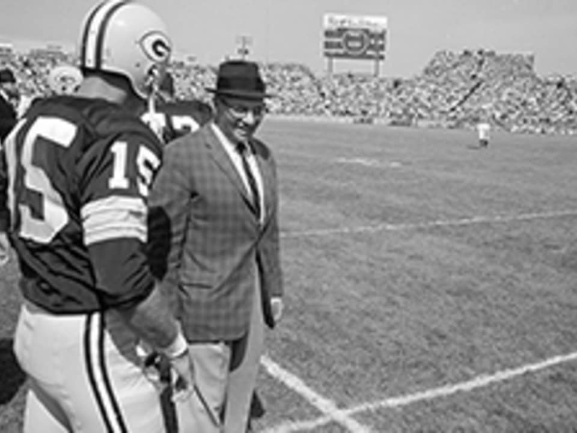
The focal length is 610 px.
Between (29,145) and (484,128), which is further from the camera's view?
(484,128)

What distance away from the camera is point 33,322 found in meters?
2.03

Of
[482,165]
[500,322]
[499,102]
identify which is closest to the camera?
[500,322]

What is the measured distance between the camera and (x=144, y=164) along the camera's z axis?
6.20 ft

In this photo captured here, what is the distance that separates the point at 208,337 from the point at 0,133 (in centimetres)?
655

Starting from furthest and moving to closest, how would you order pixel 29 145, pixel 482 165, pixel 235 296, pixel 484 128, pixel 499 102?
1. pixel 499 102
2. pixel 484 128
3. pixel 482 165
4. pixel 235 296
5. pixel 29 145

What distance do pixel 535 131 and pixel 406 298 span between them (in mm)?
45469

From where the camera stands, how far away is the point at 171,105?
5.48 metres

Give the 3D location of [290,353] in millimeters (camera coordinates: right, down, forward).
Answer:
(18, 1105, 4876)

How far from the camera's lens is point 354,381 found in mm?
4392

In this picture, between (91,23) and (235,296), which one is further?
(235,296)

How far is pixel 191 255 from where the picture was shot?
2881 millimetres

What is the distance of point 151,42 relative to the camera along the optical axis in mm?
2036

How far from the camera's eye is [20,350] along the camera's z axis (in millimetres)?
2112

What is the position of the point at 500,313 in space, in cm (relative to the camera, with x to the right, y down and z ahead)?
(212, 97, 597)

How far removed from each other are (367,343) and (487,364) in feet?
3.27

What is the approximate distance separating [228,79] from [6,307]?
404cm

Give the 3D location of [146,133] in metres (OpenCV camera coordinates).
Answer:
(-0.44, -0.26, 1.93)

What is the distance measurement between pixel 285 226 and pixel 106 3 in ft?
25.4

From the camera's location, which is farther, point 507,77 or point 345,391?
point 507,77

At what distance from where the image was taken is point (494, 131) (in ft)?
159

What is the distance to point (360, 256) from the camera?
8.10 m

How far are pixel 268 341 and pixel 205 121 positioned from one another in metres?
2.06
